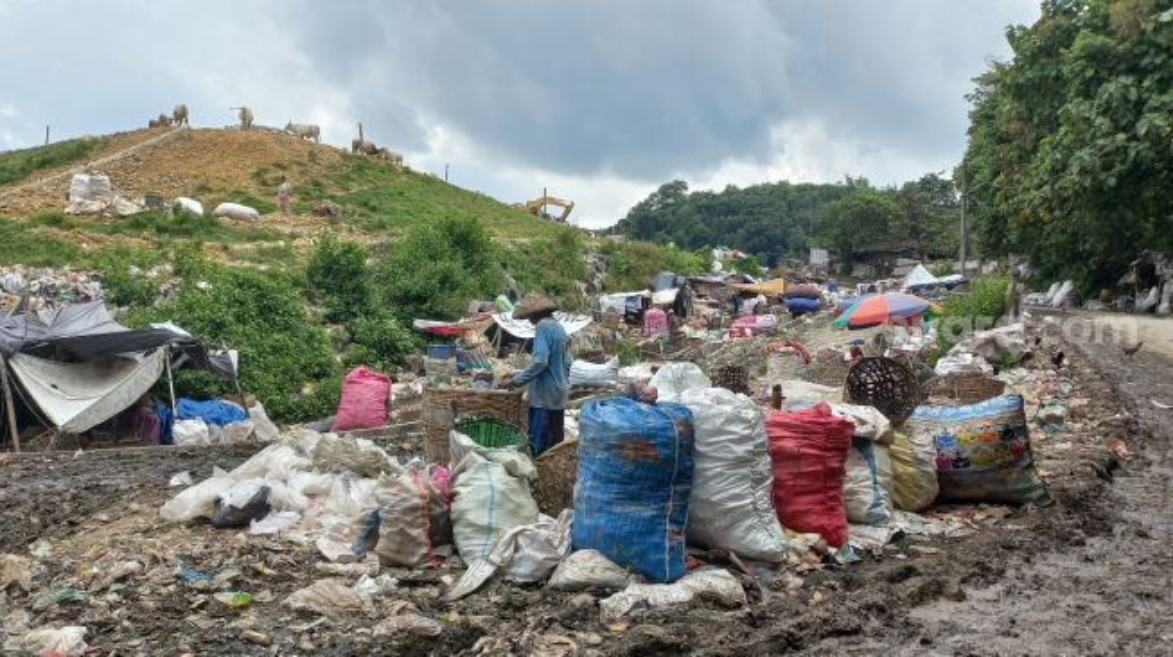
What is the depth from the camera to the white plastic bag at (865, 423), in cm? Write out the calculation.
Edge pixels: (832, 412), (892, 428)
Physical size across the line of sight ≈ 35.7 cm
Apparent size = √((892 - 832)² + (428 - 412)²) = 62 px
Focal length ≈ 960 px
Depth = focal length × physical size / apparent size = 960 × 35.7 / 62 = 552.8 cm
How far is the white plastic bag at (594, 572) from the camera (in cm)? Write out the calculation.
Edge pixels: (550, 576), (631, 576)
Physical size across the line of sight ≈ 36.3 cm
Apparent size = 631 - 550 = 81 px
Depth = focal length × physical size / apparent size = 960 × 36.3 / 81 = 430.2 cm
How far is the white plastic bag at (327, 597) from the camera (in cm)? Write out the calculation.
Edge pixels: (284, 601), (371, 605)
Physical size across the line of sight ≈ 37.3 cm
Apparent size = √((371 - 284)² + (605 - 601)²) = 87 px
Depth = focal length × physical size / apparent size = 960 × 37.3 / 87 = 411.6 cm
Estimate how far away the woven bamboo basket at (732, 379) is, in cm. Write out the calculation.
Edge pixels: (714, 379), (749, 379)
Physical size across the line of sight ≈ 34.0 cm
Apparent size = 749 - 714 = 35 px
Depth = focal length × physical size / apparent size = 960 × 34.0 / 35 = 932.6 cm
